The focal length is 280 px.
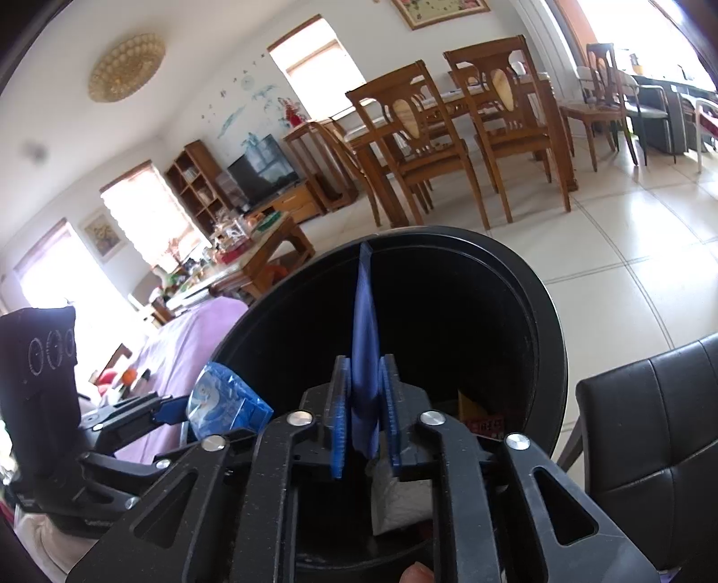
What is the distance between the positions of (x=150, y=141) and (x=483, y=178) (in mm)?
5123

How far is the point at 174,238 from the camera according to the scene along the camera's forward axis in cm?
359.0

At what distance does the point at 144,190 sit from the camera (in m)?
3.193

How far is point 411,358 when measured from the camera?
316mm

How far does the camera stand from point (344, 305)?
292mm

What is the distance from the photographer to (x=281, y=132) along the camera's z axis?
3.158 metres

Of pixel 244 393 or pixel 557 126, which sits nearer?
pixel 244 393

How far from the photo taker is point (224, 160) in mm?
3559

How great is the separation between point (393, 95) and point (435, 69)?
210.2 centimetres

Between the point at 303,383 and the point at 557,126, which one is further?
the point at 557,126

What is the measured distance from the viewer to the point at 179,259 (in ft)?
11.778

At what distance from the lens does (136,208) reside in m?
3.078

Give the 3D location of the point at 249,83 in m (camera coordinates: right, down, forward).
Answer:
(-1.482, -2.933, 2.684)

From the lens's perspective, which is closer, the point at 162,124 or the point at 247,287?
the point at 247,287

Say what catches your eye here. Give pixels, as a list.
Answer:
- long blue strip (366, 323)

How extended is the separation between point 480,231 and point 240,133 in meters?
3.595

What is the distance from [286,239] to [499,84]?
1991 mm

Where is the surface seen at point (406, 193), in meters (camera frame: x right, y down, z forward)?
(0.276, -0.624, 1.537)
